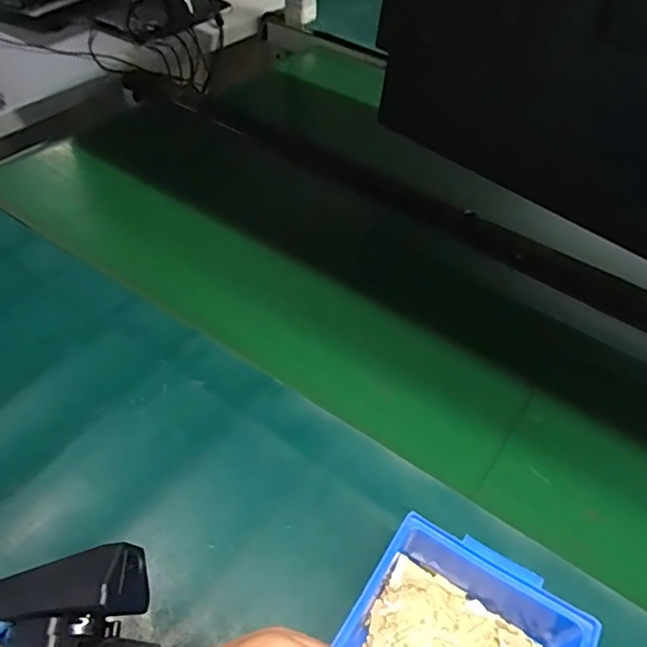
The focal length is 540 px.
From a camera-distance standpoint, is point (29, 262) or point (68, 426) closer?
point (68, 426)

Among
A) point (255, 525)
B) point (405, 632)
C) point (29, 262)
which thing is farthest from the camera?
point (29, 262)

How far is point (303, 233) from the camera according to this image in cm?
75.8

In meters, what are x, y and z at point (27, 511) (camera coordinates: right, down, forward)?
(-0.210, 0.134, 0.386)

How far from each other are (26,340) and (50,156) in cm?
32.6

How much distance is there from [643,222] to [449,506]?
31.8cm

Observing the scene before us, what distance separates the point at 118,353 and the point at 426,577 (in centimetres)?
31.8

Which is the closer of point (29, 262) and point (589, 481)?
point (589, 481)

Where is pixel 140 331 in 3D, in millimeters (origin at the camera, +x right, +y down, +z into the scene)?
(-168, 9, 508)

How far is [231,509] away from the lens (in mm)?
391

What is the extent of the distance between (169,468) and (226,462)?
0.140ft

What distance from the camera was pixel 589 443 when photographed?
0.440 metres

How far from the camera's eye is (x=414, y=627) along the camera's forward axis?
1.064 feet

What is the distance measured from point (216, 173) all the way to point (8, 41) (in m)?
0.385

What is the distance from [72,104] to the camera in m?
0.815

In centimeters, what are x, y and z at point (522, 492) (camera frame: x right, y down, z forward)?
(15.5, 13.2, 40.8)

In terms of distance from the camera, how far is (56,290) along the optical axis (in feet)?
1.771

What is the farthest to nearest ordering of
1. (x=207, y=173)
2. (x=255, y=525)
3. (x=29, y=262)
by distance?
(x=207, y=173)
(x=29, y=262)
(x=255, y=525)

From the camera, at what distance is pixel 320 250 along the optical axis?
2.516 feet

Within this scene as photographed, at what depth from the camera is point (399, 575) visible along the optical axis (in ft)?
1.136

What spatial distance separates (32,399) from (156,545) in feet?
0.552

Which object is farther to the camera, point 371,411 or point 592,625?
point 371,411

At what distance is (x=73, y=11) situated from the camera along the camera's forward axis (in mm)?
930
